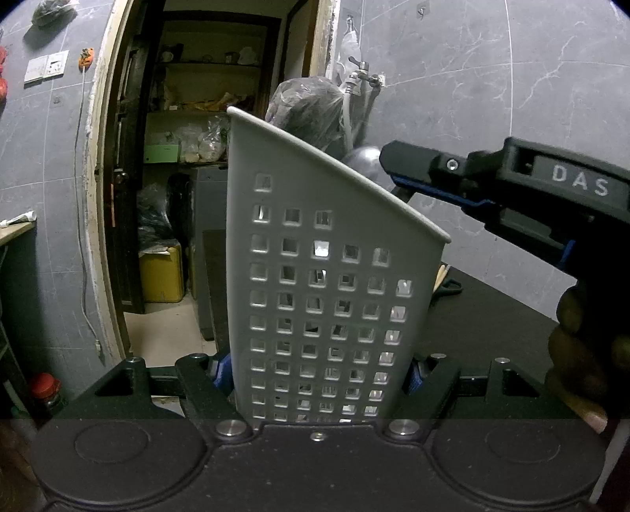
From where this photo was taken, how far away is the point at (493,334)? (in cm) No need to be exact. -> Close to 32 cm.
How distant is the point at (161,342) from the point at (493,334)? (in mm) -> Somewhere around 1478 mm.
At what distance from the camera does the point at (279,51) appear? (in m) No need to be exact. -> It's roughly 1.67 m from the lens.
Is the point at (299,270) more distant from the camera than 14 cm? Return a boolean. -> false
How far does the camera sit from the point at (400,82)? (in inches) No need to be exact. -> About 27 in from the camera.
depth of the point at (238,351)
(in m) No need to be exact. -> Maybe 0.10 m.
